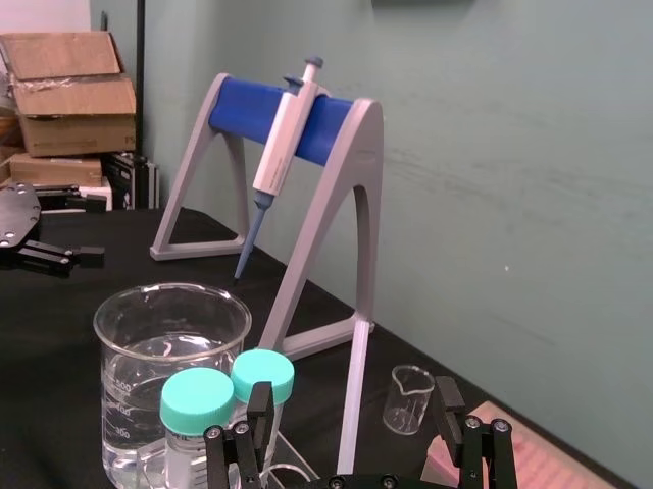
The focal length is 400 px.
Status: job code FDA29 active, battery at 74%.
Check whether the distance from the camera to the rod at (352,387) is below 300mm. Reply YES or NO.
YES
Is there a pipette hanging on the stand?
Yes, there is.
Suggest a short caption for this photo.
Robot gripper at a lab bench
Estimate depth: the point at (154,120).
1706mm
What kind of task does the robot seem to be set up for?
Handling laboratory equipment
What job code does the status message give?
The job code is FDA29.
